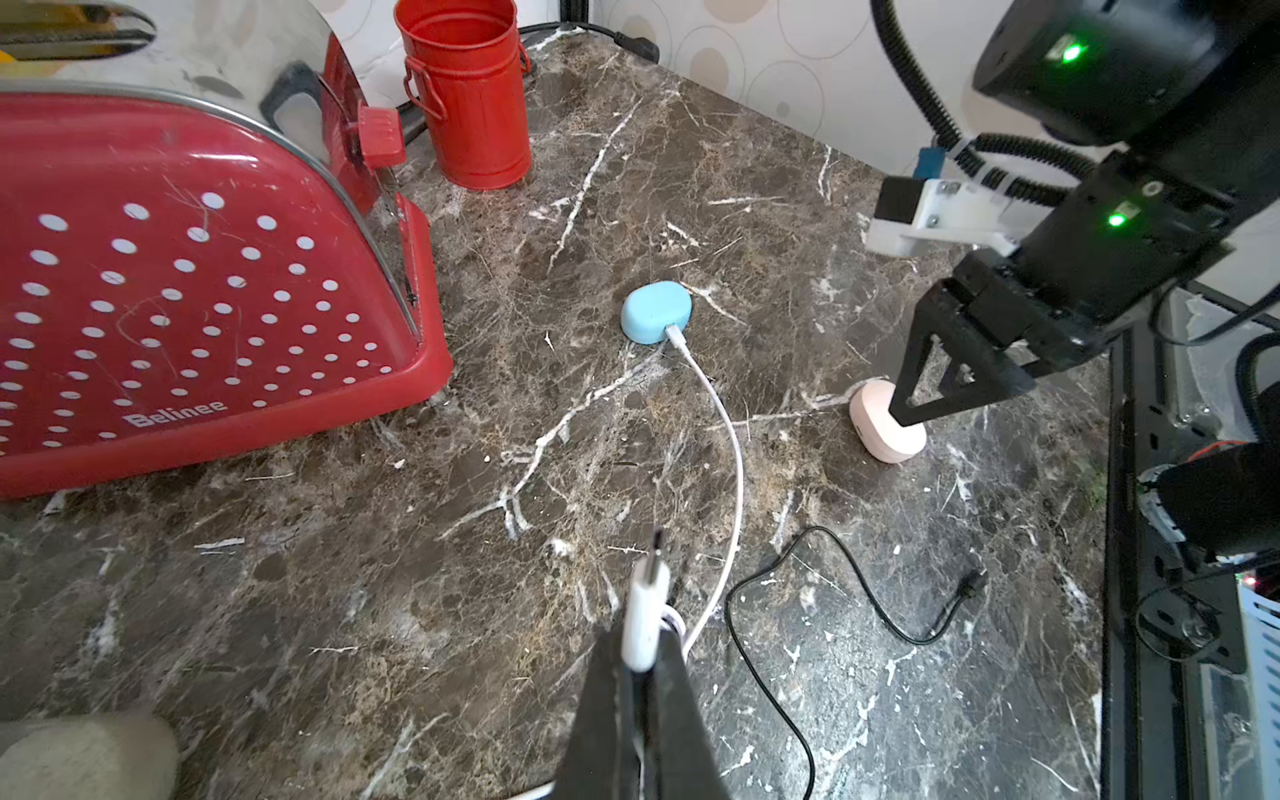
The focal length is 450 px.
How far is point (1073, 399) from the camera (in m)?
0.399
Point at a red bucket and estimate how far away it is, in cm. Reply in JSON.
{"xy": [469, 59], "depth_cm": 34.0}
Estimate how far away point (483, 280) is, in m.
0.380
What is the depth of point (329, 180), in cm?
19.9
